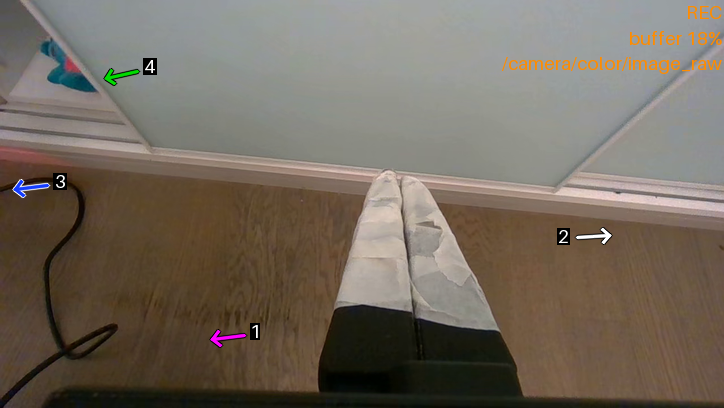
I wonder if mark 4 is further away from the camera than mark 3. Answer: no
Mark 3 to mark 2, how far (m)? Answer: 1.298m
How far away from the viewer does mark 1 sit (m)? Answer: 0.660m
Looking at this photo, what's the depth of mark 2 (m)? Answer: 0.816m
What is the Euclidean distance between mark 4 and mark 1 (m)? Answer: 0.472m
